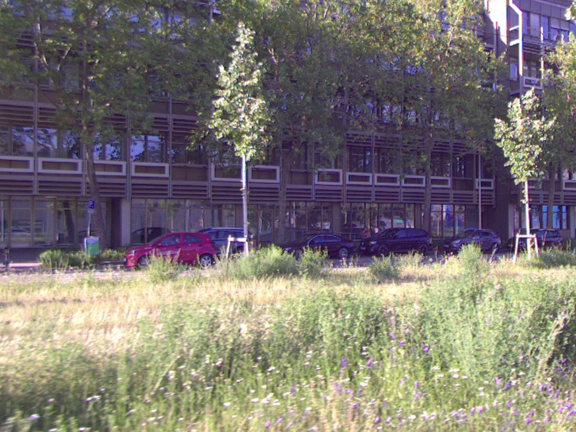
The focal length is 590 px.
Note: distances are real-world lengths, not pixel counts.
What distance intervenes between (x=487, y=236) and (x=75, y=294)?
104 ft

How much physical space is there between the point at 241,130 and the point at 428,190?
26.6 metres

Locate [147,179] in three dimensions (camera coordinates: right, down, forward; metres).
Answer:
(-8.53, -2.20, 37.70)

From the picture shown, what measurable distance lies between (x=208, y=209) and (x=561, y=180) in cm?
3009

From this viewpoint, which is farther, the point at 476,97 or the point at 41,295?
the point at 476,97

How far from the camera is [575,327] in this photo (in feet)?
17.4

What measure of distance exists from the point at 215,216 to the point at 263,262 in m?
35.3

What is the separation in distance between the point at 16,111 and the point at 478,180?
1379 inches

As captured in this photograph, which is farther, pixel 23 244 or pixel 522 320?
pixel 23 244

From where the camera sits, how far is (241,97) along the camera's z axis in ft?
50.0

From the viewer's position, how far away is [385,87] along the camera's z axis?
3676 cm

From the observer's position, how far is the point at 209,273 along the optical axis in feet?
46.6

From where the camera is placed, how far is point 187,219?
158 feet

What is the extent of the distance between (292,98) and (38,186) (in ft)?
50.5

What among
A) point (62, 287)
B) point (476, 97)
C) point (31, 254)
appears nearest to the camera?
point (62, 287)

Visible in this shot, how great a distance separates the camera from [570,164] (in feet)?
146

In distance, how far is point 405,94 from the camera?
37.1 meters

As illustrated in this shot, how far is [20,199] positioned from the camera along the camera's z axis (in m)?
42.0

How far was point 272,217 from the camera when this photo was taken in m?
42.3

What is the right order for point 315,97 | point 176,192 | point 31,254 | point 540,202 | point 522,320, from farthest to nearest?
point 540,202, point 176,192, point 31,254, point 315,97, point 522,320

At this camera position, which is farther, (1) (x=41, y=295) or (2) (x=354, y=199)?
(2) (x=354, y=199)

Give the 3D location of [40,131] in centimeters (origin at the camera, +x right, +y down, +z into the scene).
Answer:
(-1439, -480, 3647)

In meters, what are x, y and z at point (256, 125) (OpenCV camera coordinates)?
(-0.73, -2.12, 14.50)
